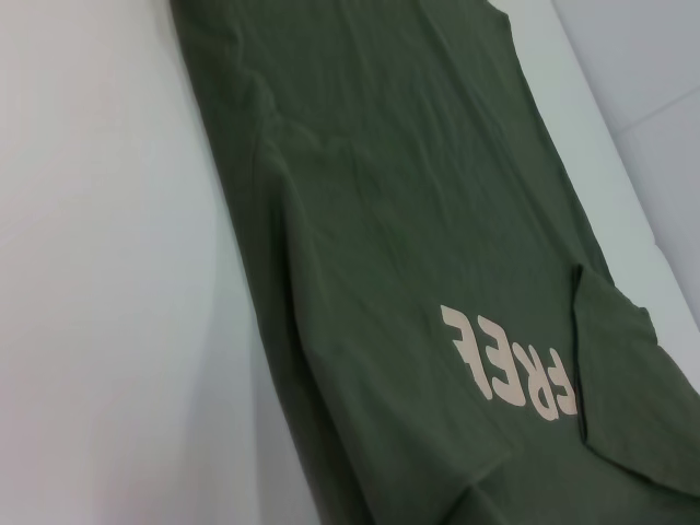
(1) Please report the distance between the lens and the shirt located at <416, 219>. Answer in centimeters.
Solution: Approx. 38.8 centimeters.
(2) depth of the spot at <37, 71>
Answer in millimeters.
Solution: Approx. 224 millimeters.
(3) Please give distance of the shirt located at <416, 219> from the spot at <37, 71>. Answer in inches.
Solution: Approx. 8.7 inches.
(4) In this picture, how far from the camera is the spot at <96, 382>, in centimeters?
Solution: Approx. 19.0 centimeters.
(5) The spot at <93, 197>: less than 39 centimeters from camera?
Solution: Yes.
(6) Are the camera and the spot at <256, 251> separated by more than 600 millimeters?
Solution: No.
